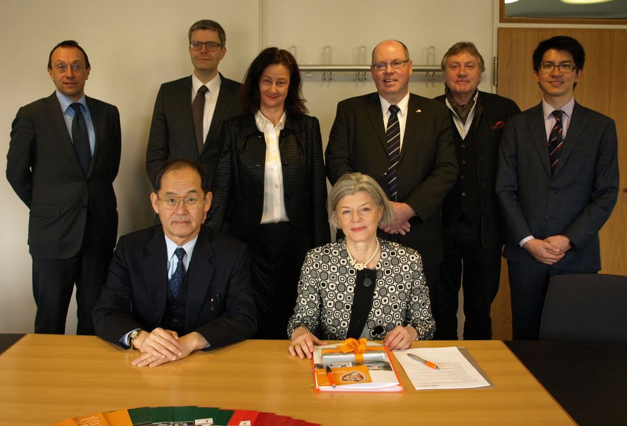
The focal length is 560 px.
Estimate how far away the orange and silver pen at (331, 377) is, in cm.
157.2
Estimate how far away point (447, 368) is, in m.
1.651
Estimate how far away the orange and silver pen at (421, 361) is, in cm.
171.9
